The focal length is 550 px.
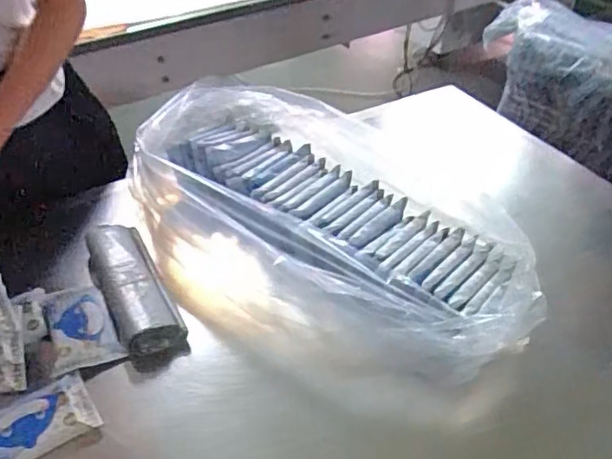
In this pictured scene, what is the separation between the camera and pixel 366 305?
640 millimetres

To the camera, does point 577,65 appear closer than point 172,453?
No

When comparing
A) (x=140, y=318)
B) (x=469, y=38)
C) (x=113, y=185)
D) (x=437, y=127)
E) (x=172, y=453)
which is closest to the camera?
(x=172, y=453)

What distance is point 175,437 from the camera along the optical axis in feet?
2.01

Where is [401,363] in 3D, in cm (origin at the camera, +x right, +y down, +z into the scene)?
(11.3, 15.8, 65.2)

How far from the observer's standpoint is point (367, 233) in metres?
0.73

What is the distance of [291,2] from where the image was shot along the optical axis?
1455 mm

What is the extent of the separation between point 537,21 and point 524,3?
0.408 feet

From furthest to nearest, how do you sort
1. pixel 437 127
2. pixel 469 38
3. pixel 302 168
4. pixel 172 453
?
pixel 469 38 > pixel 437 127 > pixel 302 168 > pixel 172 453

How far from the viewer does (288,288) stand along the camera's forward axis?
70.6 centimetres

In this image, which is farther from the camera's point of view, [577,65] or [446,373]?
[577,65]

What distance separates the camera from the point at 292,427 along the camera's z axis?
61.6 cm

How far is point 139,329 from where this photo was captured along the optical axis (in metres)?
0.66

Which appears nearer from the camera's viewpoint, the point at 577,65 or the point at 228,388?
the point at 228,388

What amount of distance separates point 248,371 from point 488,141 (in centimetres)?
74.2

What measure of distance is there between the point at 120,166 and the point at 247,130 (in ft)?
0.76

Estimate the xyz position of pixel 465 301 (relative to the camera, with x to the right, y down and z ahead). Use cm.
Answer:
(18.4, 8.3, 64.3)

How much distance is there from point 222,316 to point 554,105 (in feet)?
2.97

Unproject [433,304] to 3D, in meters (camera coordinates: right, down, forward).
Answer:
(0.145, 0.086, 0.629)

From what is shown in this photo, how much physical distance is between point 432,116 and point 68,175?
27.88 inches

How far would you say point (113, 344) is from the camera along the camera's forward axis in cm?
67.6

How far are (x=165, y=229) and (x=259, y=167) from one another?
0.560ft

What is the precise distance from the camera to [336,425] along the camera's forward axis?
0.61 metres
